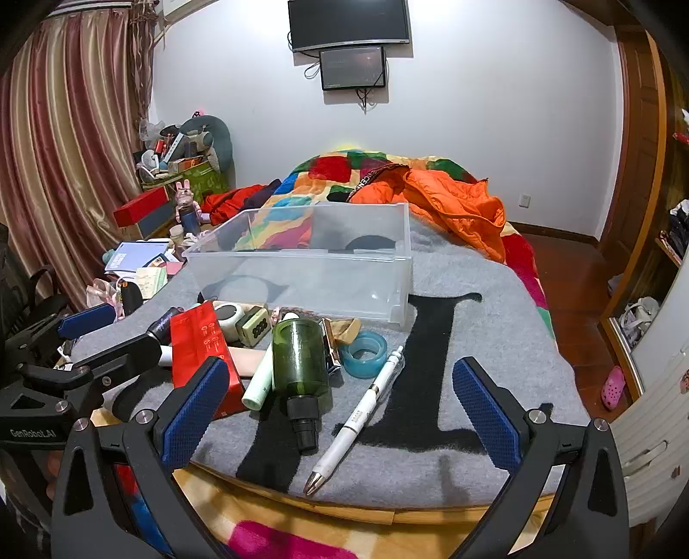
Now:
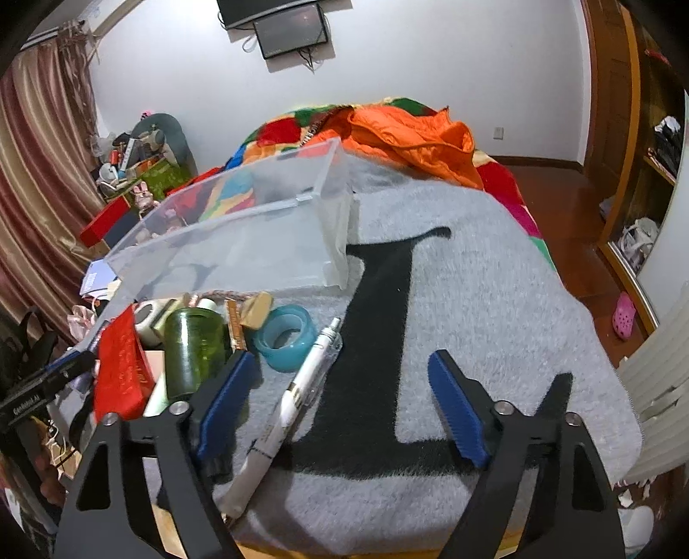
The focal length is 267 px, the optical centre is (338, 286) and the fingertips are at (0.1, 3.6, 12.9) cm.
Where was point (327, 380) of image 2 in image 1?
[393, 387]
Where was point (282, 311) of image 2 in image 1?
[363, 334]
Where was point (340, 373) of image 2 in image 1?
[402, 383]
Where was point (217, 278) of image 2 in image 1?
[291, 297]
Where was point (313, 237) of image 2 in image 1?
[388, 286]
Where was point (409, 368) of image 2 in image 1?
[447, 386]
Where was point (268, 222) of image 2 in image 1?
[347, 265]
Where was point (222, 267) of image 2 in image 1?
[296, 289]
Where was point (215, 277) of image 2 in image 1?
[290, 296]
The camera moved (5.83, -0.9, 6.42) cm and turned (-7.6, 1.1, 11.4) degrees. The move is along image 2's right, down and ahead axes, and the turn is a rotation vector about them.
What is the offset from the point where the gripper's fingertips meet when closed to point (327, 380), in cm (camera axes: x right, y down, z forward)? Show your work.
Match in image 1: (393, 387)
Lens distortion: too large to triangulate
Estimated depth ≈ 14.3 cm
Right of the camera ≈ -0.7 cm
Down from the camera ≈ 5.3 cm
From the fingertips = (right, down, depth) − fingertips = (-0.7, 5.3, 14.3) − (0.1, 3.6, 12.9) = (-0.8, 1.7, 1.4) cm
Is that point where the fingertips would close? no
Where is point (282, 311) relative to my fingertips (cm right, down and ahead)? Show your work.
Match in image 1: (363, 334)
Lens distortion: small
Corrected for the turn = (363, 334) rotated by (7.6, -1.1, -11.4) degrees = (363, 293)
Disparity in x = 363 − 282 = 81 px
Pixels from centre = 363 − 338 = 25 px
Depth = (focal length × move right − pixels from centre × move ahead) ÷ disparity = (267 × 5.83 − 25 × 6.42) ÷ 81 = (1556.61 − 160.5) ÷ 81 = 1396.11 ÷ 81 = 17.2 cm
Right of the camera = (x − centre x) × depth ÷ focal length = (282 − 338) × 17.2 ÷ 267 = -3.6 cm
Down from the camera = (y − centre y) × depth ÷ focal length = (311 − 286) × 17.2 ÷ 267 = 1.6 cm
From the fingertips = (right, down, depth) − fingertips = (-3.6, 1.6, 17.2) − (0.1, 3.6, 12.9) = (-3.7, -2.0, 4.3) cm
Is that point where the fingertips would close? no
